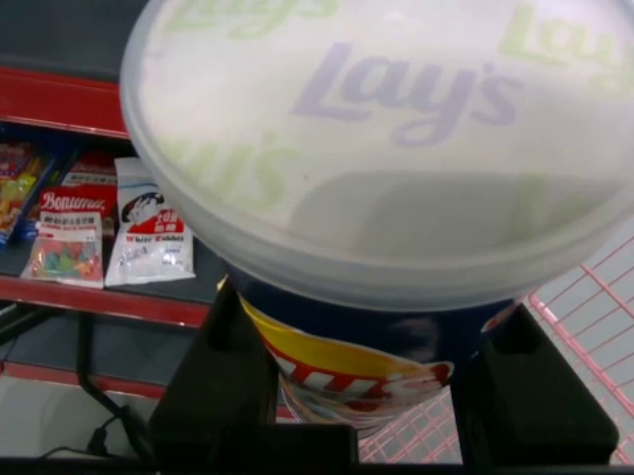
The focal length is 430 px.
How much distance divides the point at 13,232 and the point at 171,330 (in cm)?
44.7

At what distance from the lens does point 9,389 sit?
1.05 metres

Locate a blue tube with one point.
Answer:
(396, 145)

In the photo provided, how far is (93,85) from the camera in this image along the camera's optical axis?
1.056ft

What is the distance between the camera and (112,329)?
105.8 cm

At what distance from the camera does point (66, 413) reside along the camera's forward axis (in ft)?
3.39

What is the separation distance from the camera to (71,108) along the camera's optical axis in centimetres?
33.0

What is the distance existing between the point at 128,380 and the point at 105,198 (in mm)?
506

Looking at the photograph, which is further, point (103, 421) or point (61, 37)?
point (103, 421)

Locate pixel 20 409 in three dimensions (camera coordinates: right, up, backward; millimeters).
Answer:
(-708, -412, -1034)

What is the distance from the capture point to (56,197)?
715 millimetres

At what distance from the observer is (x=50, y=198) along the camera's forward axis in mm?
713

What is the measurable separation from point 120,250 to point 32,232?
0.536 ft

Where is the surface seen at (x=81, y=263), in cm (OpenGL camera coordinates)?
(-37.3, -4.1, -68.4)

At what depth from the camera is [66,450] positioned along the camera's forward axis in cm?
100.2

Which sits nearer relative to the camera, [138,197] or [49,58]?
[49,58]

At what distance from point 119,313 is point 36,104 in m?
0.44

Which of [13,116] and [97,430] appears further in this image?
[97,430]
